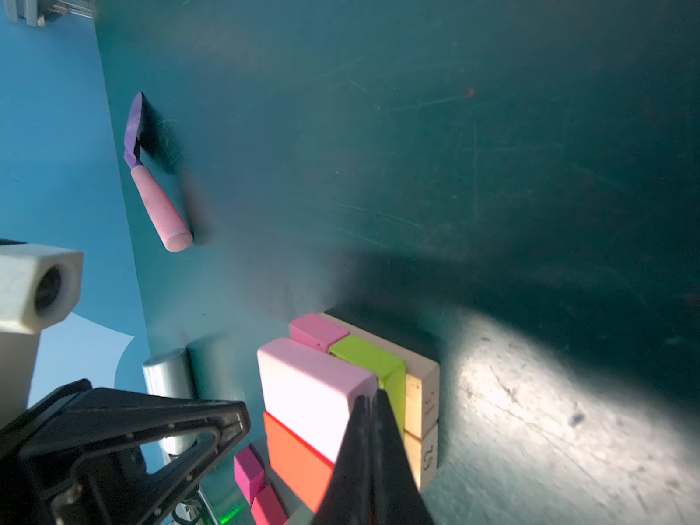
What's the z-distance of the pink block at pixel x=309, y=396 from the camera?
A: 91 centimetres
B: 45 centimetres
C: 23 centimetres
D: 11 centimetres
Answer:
D
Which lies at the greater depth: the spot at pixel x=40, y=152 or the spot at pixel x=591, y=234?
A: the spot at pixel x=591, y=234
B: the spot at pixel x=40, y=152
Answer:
B
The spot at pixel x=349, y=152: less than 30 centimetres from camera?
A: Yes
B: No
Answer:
A
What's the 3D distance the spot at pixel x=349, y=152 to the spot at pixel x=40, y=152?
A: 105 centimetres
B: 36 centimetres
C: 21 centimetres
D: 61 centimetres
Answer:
D
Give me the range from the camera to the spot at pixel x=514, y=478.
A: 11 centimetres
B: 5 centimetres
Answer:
A
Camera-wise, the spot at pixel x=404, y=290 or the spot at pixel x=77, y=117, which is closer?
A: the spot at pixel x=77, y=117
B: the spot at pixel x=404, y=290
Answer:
B
